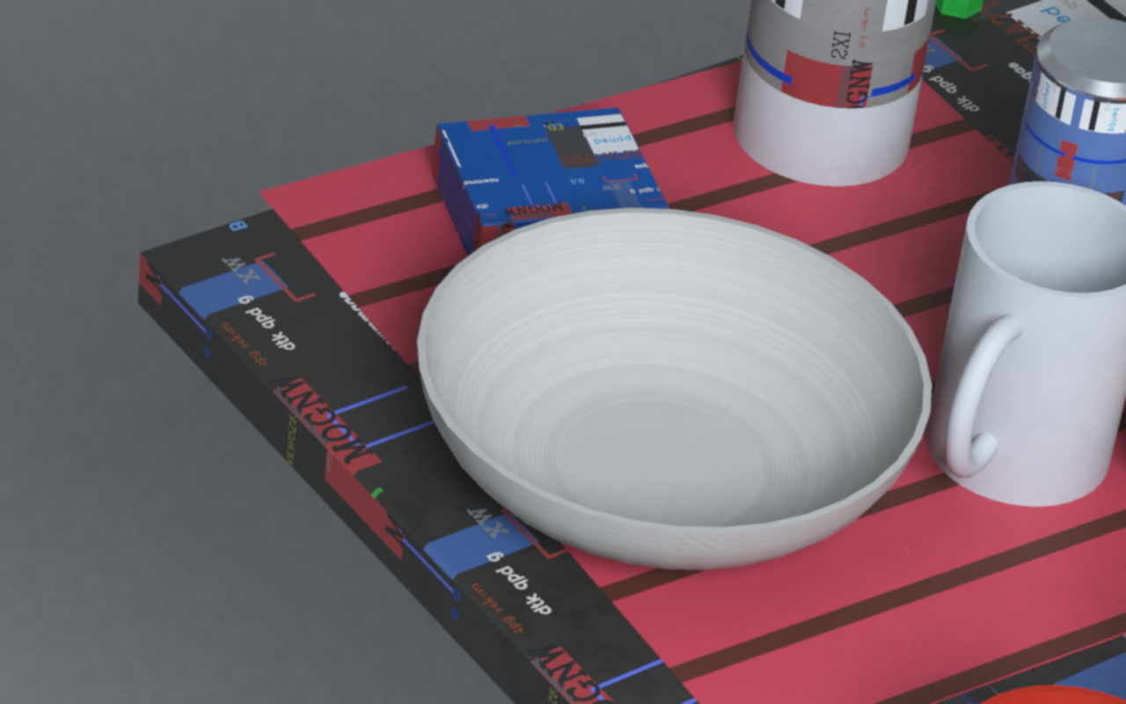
Is the mug at (1034,346) farther from the camera than the spot at (1032,47), or is it the other way around?
a. the spot at (1032,47) b. the mug at (1034,346)
-> a
Is the bowl at (672,385) farther from the camera than the spot at (596,94), or is it the other way around?
a. the spot at (596,94) b. the bowl at (672,385)
-> a
Is the spot at (23,518) farther from the camera than the spot at (889,128), or is it the other way around?
a. the spot at (23,518) b. the spot at (889,128)
-> a
Distance of the box at (537,171) from the lens?
a. 2.60 m b. 4.01 m c. 1.69 m d. 1.10 m
-> c
